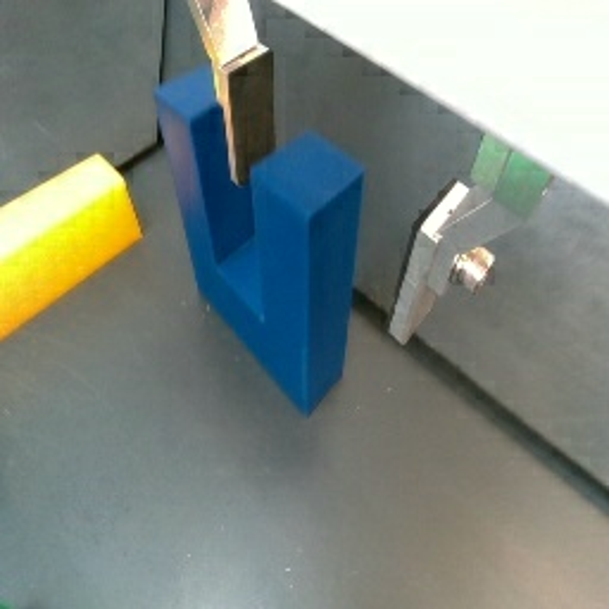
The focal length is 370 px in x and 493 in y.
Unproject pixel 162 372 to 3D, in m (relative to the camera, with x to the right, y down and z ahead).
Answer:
(-0.076, 0.028, 0.211)

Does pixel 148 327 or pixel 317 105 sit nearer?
pixel 148 327

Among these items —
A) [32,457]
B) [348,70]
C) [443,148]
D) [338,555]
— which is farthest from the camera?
[348,70]

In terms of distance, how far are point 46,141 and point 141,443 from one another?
0.201 meters

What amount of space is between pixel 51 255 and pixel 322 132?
181 millimetres

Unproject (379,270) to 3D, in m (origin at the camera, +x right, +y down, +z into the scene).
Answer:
(0.049, -0.017, 0.223)

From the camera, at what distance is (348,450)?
187mm

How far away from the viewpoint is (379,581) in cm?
15.7

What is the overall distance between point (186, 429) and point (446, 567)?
131 mm

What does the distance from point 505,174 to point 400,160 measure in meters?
0.139

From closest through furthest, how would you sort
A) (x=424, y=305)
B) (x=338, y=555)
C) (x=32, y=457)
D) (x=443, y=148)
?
(x=424, y=305) → (x=338, y=555) → (x=32, y=457) → (x=443, y=148)

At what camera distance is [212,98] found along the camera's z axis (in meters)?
0.163

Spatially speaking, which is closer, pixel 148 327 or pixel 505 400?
pixel 505 400

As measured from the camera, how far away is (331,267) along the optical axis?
14.7cm

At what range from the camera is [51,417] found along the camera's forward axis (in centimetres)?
19.7

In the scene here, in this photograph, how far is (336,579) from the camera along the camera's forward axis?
0.517ft

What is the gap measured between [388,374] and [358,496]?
56 millimetres

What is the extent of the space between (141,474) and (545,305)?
0.208 metres

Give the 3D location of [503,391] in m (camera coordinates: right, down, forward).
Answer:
(0.105, 0.032, 0.189)

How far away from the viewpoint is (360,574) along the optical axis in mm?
159

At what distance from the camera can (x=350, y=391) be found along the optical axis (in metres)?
0.204

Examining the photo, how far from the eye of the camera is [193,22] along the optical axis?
0.315 m

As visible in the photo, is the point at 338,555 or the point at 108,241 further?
the point at 108,241
